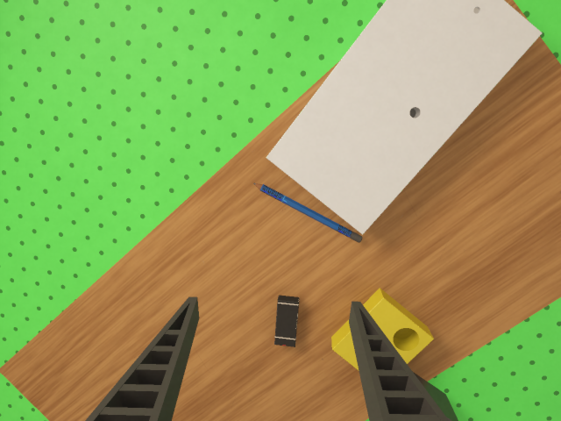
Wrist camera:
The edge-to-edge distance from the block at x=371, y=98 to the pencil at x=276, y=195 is 0.7 cm.
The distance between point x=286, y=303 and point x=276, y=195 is 11.2 cm.
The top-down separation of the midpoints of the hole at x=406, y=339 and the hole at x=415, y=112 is 21.4 cm.
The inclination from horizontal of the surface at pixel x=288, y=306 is 1 degree.
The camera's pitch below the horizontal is 76 degrees.
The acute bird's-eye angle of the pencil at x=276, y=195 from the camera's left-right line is 27 degrees.
